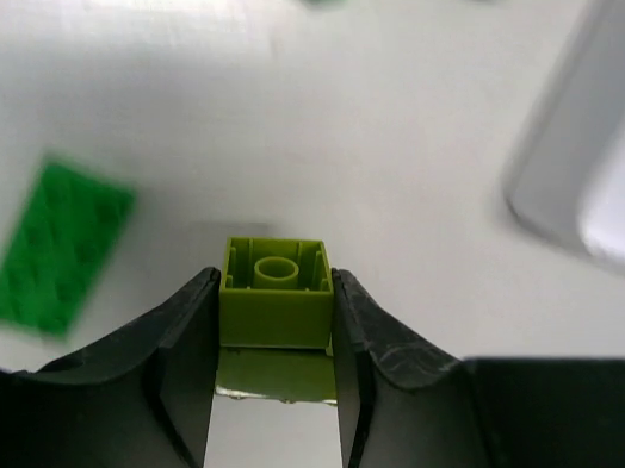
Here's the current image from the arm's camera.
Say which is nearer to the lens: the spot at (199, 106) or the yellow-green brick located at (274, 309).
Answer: the yellow-green brick located at (274, 309)
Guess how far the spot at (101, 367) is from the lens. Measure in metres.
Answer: 0.070 m
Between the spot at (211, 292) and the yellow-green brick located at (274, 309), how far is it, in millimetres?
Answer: 18 mm
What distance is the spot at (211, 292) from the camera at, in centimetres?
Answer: 12.4 cm
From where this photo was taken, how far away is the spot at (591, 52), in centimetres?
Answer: 19.2 cm
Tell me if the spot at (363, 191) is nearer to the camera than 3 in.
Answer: nope
